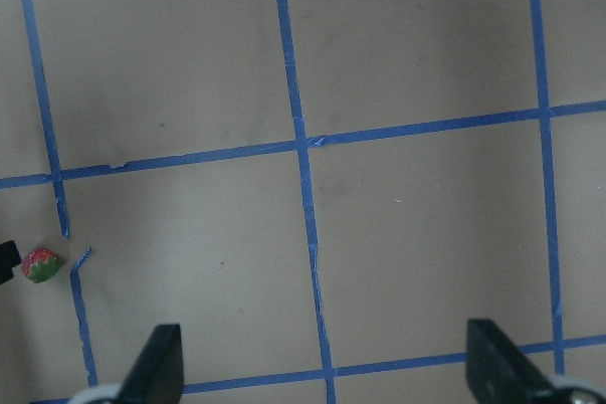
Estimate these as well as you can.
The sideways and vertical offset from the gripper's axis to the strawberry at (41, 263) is 9.6 inches to the left and 2.5 inches down.
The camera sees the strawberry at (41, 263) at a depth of 17.2 inches.
